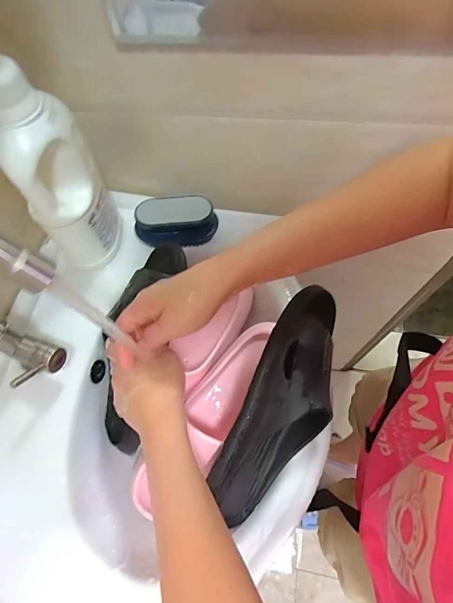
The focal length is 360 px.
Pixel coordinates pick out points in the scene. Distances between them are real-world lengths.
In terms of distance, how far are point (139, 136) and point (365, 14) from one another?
11.16 inches

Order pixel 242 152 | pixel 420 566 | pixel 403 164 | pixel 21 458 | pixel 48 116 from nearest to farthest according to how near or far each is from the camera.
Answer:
1. pixel 420 566
2. pixel 403 164
3. pixel 48 116
4. pixel 21 458
5. pixel 242 152

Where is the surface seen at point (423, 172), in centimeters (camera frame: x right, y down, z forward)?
(14.6, -9.6, 27.3)

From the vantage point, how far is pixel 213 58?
0.343 m

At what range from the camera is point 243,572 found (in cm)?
24.3

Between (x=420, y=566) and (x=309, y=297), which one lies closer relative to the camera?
(x=420, y=566)

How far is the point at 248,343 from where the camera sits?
1.439 ft

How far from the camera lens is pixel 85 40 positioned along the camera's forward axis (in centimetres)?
33.8

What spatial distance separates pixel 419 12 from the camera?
378 millimetres

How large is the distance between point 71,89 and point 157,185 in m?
0.157

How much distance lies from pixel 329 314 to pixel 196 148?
258 millimetres

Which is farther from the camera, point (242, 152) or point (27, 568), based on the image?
point (242, 152)

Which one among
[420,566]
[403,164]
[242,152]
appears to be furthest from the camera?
[242,152]

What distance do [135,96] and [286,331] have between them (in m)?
0.299

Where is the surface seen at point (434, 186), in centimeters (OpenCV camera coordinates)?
(15.5, -8.6, 27.4)

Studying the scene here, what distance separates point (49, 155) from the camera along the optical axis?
0.339 meters

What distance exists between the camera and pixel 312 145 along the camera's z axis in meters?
0.431

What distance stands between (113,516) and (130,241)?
338mm

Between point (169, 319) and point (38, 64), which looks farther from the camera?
point (38, 64)

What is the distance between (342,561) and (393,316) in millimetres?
520

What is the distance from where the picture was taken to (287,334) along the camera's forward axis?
349mm

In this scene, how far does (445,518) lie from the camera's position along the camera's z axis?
0.622 feet

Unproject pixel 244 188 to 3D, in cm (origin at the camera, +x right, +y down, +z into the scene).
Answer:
(2.5, -15.8, 50.0)
